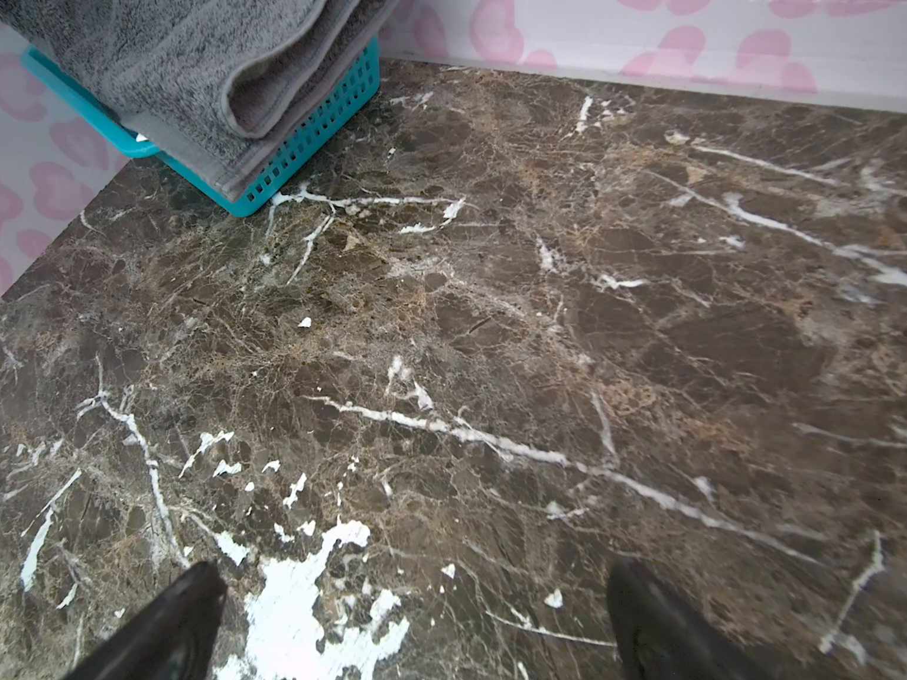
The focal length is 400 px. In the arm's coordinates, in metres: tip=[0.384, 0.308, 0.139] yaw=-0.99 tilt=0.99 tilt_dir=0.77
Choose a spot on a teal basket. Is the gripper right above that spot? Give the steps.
Teal basket: pixel (357, 87)
Where the gripper would land: (475, 582)
Offset right in the image ≈ -0.075 m
Offset up in the image ≈ 0.384 m
Image right, in the arm's axes = (cos(yaw), sin(yaw)) = (cos(-0.99), sin(-0.99)) = (0.549, -0.836)
Image up, in the arm's axes = (-sin(yaw), cos(yaw)) = (0.836, 0.549)
Move = offset right * image right + offset up * image up = -0.075 * (0.549, -0.836) + 0.384 * (0.836, 0.549) = (0.280, 0.274) m
Target = tip + move = (0.384, 0.308) + (0.280, 0.274) = (0.664, 0.582) m
Distance to move = sqrt(0.280^2 + 0.274^2) = 0.392 m
Lined up (within 0.02 m)? 0.392 >= 0.02, so no
